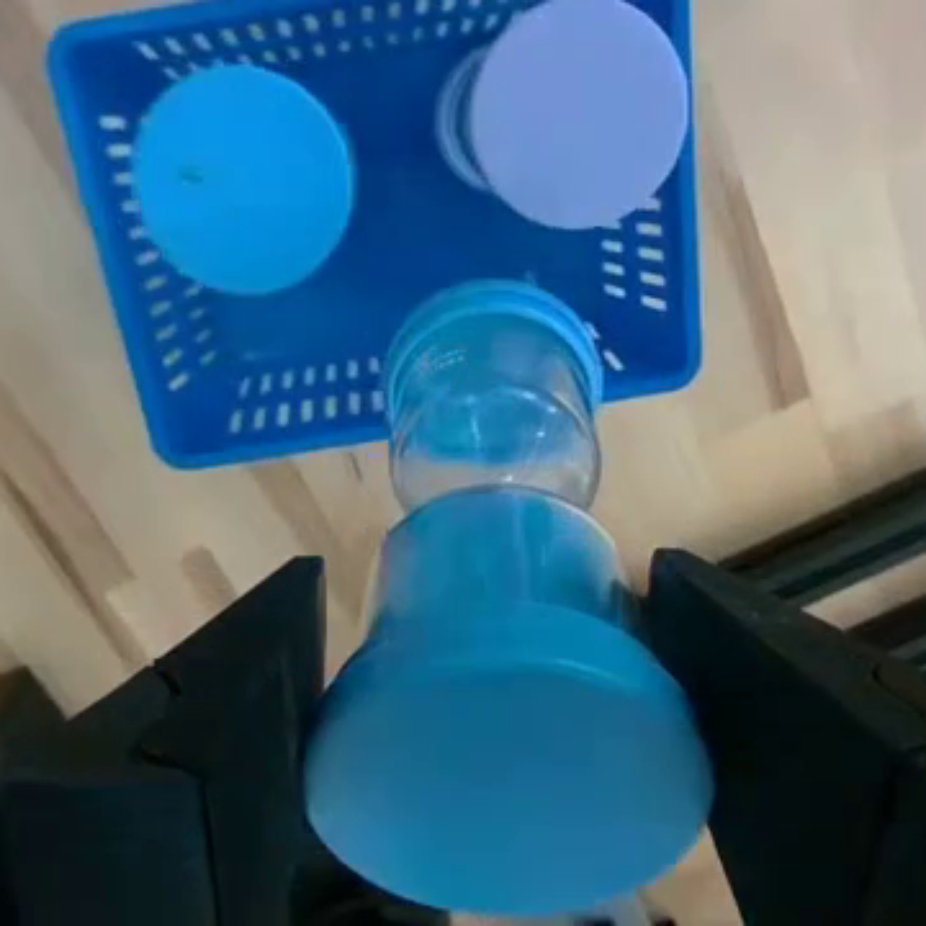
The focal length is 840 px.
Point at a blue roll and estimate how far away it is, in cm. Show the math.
Position in the image: (245, 176)
Opposite edges: (241, 63), (241, 294)
Apparent span = 294 - 63 = 231 px
True span ≈ 5.0 cm
Depth = focal length × true span / apparent span = 840 × 5.0 / 231 = 18.2 cm
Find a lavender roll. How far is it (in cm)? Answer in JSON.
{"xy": [580, 104], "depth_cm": 18.7}
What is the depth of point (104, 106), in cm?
20.5
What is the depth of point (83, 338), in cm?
27.6
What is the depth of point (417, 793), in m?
0.083
